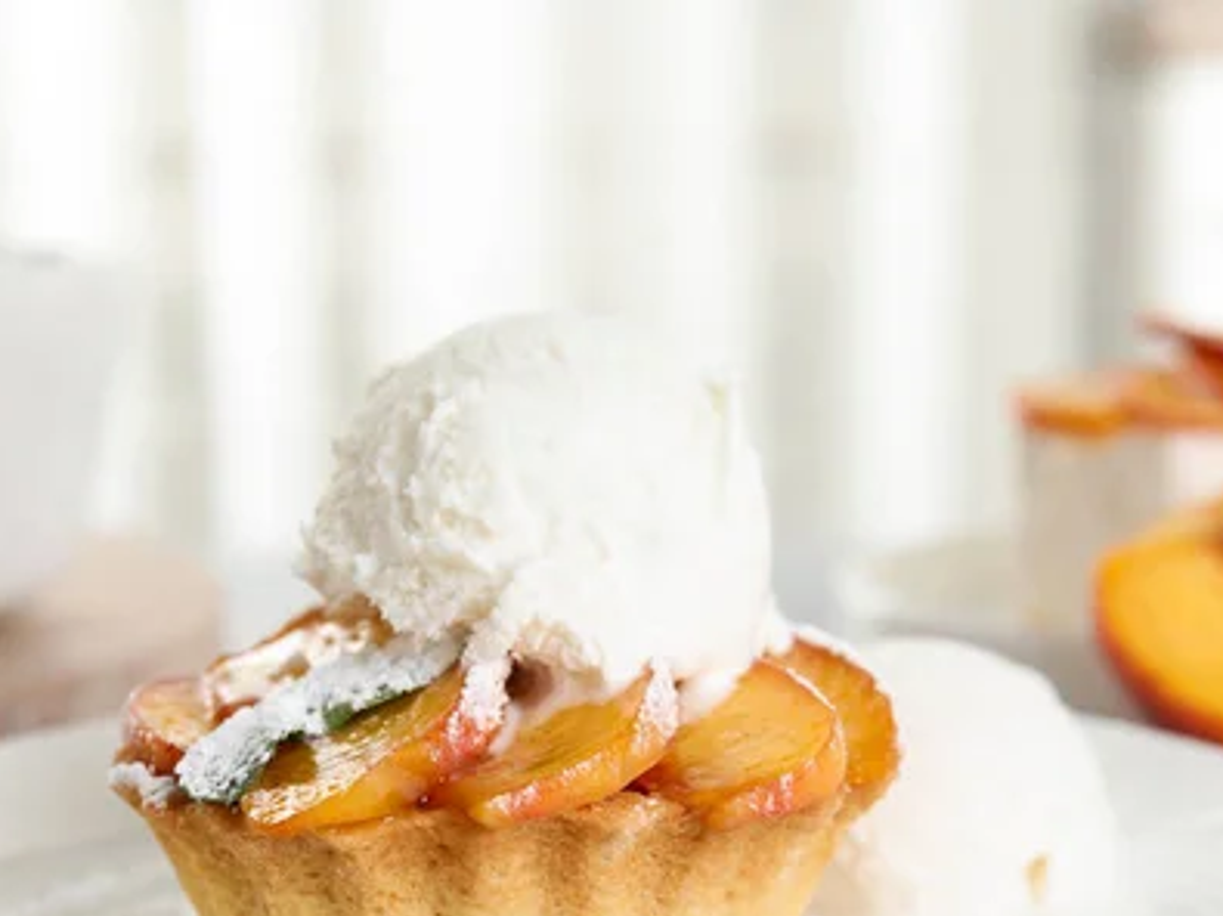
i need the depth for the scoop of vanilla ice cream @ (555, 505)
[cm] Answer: 45.2 centimetres
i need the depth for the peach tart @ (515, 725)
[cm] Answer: 44.7 centimetres
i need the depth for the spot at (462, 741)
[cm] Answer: 43.9 centimetres
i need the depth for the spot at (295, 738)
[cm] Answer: 44.5 centimetres
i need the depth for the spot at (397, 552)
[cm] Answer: 45.5 centimetres
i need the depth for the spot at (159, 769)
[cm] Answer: 45.7 centimetres
